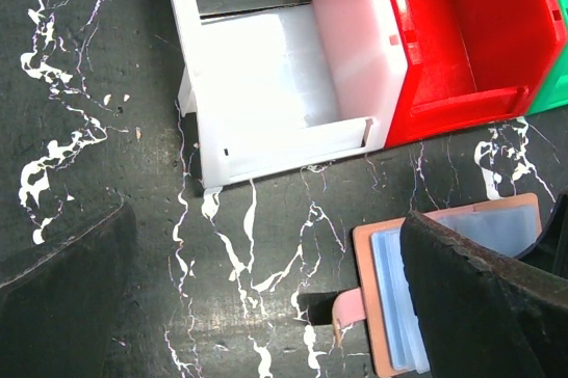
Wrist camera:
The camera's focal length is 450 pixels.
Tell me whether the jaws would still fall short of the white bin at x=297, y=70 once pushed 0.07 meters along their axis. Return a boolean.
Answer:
True
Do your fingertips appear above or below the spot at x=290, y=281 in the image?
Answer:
Above
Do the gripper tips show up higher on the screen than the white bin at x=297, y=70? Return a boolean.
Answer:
False
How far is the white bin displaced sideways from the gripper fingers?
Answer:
Right by 0.020 meters
